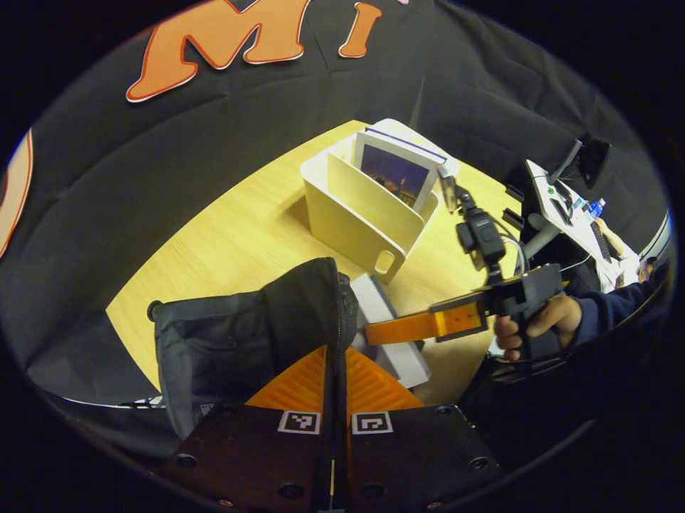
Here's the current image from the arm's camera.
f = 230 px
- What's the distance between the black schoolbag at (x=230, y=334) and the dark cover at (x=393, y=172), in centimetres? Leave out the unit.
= 41.8
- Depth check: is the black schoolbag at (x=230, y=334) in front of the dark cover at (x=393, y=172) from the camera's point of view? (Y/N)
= Y
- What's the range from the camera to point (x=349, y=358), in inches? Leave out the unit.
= 4.7
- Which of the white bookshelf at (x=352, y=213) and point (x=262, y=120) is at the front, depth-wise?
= white bookshelf at (x=352, y=213)
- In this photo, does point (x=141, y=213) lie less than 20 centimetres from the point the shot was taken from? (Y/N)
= N
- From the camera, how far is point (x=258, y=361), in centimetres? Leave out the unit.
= 30.2
